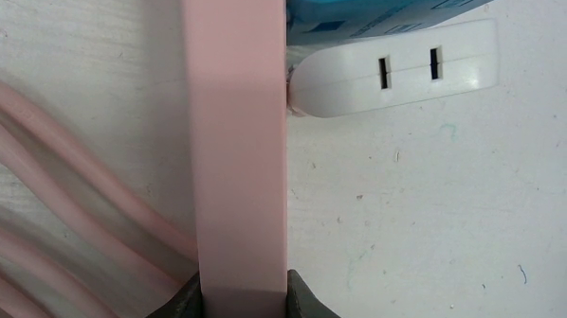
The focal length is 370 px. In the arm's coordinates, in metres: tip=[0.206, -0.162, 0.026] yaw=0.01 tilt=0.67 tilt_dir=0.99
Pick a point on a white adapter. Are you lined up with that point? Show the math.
White adapter: pixel (396, 74)
Spot straight below the gripper: (233, 257)
Offset right in the image ≈ 0.017 m
Offset up in the image ≈ 0.074 m
Image right, in the arm's axes = (cos(yaw), sin(yaw)) = (cos(0.01), sin(0.01)) = (1.000, 0.010)
Image up, in the arm's axes = (-sin(yaw), cos(yaw)) = (-0.010, 1.000)
Move = offset right × image right + offset up × image up = 0.017 × (1.000, 0.010) + 0.074 × (-0.010, 1.000) = (0.016, 0.074) m
Goal = tip + move = (0.206, -0.162) + (0.016, 0.074) = (0.222, -0.088) m
Distance to move = √(0.016² + 0.074²) = 0.076 m
Lined up (within 0.02 m)? 0.076 ≥ 0.02, so no
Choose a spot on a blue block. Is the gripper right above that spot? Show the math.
Blue block: pixel (387, 8)
Spot straight below the gripper: (233, 257)
Offset right in the image ≈ 0.023 m
Offset up in the image ≈ 0.091 m
Image right, in the arm's axes = (cos(yaw), sin(yaw)) = (cos(0.01), sin(0.01)) = (1.000, 0.010)
Image up, in the arm's axes = (-sin(yaw), cos(yaw)) = (-0.010, 1.000)
Move = offset right × image right + offset up × image up = 0.023 × (1.000, 0.010) + 0.091 × (-0.010, 1.000) = (0.022, 0.091) m
Goal = tip + move = (0.206, -0.162) + (0.022, 0.091) = (0.228, -0.071) m
Distance to move = √(0.022² + 0.091²) = 0.094 m
Lined up (within 0.02 m)? 0.094 ≥ 0.02, so no
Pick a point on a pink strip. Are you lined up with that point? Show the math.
Pink strip: pixel (235, 127)
Spot straight below the gripper: (233, 257)
Offset right in the image ≈ -0.016 m
Offset up in the image ≈ 0.060 m
Image right, in the arm's axes = (cos(yaw), sin(yaw)) = (cos(0.01), sin(0.01)) = (1.000, 0.010)
Image up, in the arm's axes = (-sin(yaw), cos(yaw)) = (-0.010, 1.000)
Move = offset right × image right + offset up × image up = -0.016 × (1.000, 0.010) + 0.060 × (-0.010, 1.000) = (-0.017, 0.060) m
Goal = tip + move = (0.206, -0.162) + (-0.017, 0.060) = (0.189, -0.102) m
Distance to move = √((-0.017)² + 0.060²) = 0.062 m
Lined up (within 0.02 m)? 0.062 ≥ 0.02, so no
